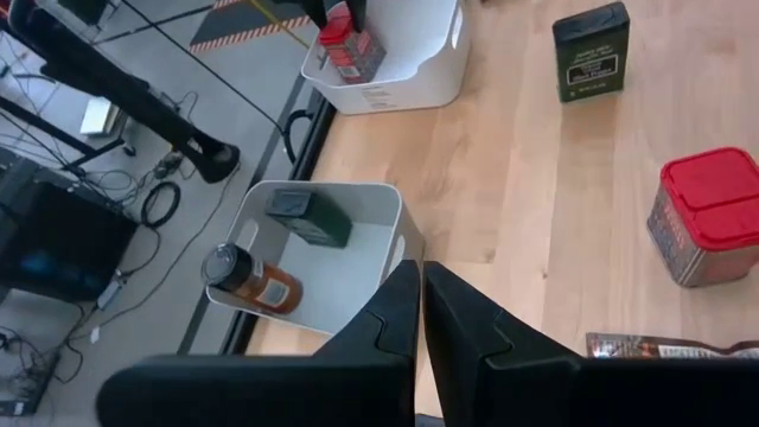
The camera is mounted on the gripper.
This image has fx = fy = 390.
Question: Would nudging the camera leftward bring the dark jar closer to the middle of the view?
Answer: Yes

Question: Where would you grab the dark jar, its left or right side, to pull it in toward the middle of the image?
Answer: Right

